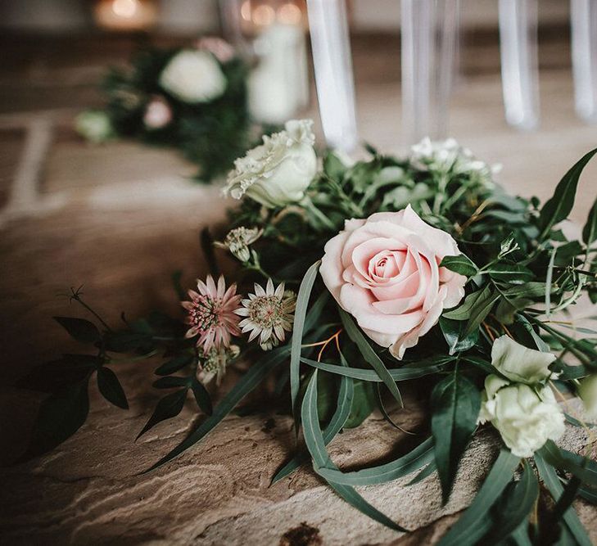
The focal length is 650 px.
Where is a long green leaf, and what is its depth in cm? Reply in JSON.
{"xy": [300, 335], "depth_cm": 33.4}
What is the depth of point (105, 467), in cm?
36.2
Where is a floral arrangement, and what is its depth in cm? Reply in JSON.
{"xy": [178, 105], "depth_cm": 88.3}
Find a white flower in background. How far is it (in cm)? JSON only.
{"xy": [277, 167], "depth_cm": 36.3}
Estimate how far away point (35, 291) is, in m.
0.522
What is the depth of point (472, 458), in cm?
35.2
